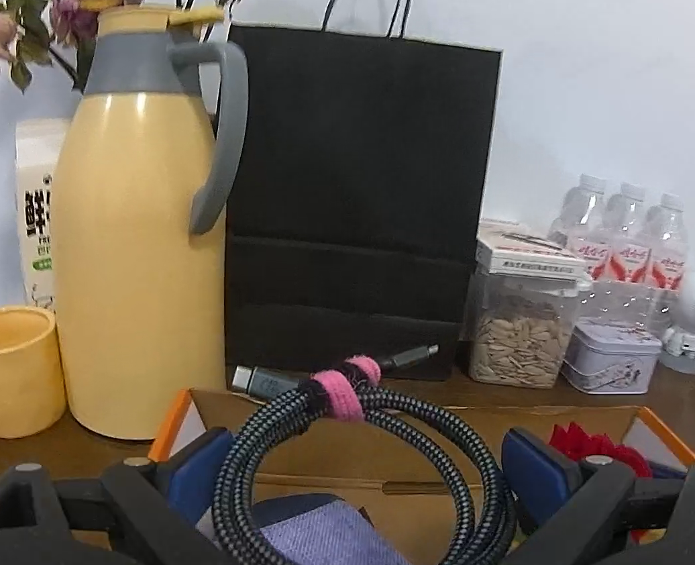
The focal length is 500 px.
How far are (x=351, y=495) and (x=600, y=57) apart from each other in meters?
0.555

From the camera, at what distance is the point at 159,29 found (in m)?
0.290

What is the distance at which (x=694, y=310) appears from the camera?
0.543 metres

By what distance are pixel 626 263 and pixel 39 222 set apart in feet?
2.048

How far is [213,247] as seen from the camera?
0.348m

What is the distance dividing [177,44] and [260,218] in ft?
0.629

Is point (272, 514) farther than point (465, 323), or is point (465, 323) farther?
point (465, 323)

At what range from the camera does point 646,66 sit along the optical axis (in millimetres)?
512

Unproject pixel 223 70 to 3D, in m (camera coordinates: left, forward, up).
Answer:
(0.076, 0.277, 0.128)

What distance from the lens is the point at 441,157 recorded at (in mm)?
437

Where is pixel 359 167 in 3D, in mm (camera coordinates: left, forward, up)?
(-10, 445, 104)

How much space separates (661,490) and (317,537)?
0.624 feet

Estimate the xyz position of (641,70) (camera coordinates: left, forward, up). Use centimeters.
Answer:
(-36.7, 51.4, 27.5)

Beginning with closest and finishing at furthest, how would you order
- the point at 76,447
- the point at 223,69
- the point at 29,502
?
1. the point at 29,502
2. the point at 223,69
3. the point at 76,447

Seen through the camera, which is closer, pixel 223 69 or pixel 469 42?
pixel 223 69

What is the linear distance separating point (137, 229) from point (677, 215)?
0.605 meters

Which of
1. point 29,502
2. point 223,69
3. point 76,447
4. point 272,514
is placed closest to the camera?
point 29,502

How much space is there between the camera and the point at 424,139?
0.434m

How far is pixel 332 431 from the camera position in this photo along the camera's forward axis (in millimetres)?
310

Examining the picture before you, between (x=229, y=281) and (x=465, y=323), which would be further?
(x=465, y=323)

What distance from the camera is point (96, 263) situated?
306 millimetres

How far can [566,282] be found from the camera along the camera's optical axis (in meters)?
0.441

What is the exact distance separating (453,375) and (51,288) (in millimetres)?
403
